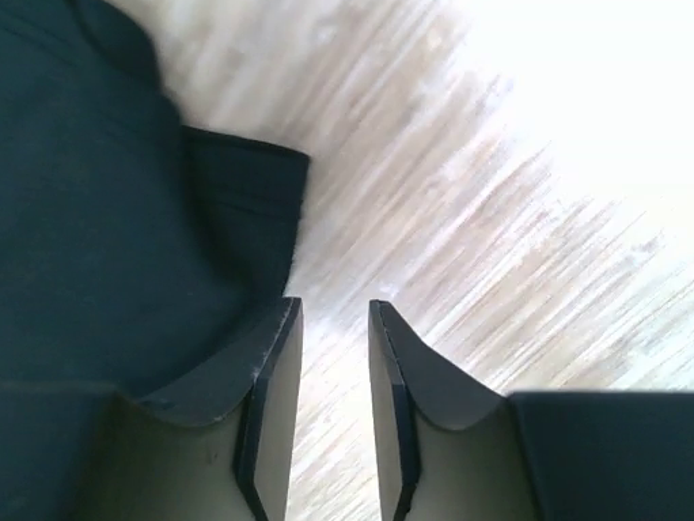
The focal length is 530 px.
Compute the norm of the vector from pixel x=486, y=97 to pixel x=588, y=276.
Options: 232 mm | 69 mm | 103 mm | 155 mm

69 mm

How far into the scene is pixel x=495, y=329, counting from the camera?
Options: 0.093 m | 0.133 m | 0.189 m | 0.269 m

0.189 m

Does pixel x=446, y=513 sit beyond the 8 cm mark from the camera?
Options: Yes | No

No

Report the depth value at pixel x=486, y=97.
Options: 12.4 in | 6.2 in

6.2 in

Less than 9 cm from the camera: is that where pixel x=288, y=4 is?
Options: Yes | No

No

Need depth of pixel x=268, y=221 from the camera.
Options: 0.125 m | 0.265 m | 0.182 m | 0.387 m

0.182 m

